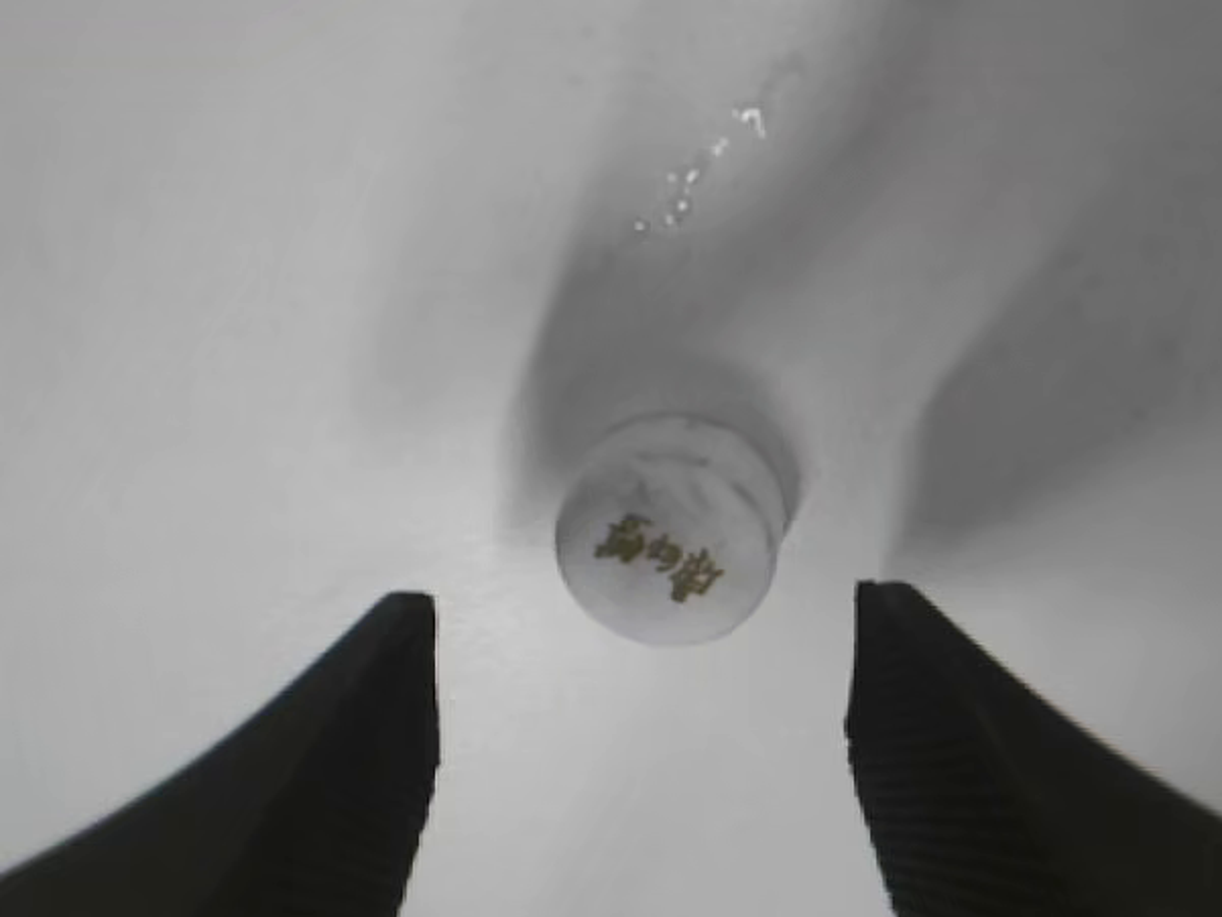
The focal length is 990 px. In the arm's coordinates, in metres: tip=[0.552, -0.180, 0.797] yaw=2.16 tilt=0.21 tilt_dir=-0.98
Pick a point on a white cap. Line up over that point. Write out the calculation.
White cap: at (671, 525)
Spot straight below the gripper: (659, 617)
Gap right in the picture ~ 0.002 m
Gap up in the picture ~ 0.013 m
Picture right, in the arm's axes = (cos(yaw), sin(yaw)) = (cos(2.16), sin(2.16)) = (-0.556, 0.831)
Picture up, in the arm's axes = (-sin(yaw), cos(yaw)) = (-0.831, -0.556)
Move = gap right * picture right + gap up * picture up = 0.002 * (-0.556, 0.831) + 0.013 * (-0.831, -0.556) = (-0.012, -0.006) m
New position = tip + move = (0.552, -0.180) + (-0.012, -0.006) = (0.540, -0.186) m
Length of the move = sqrt((-0.012)**2 + (-0.006)**2) = 0.013 m
Lined up before moving (within 0.02 m)? 0.013 < 0.02, so yes
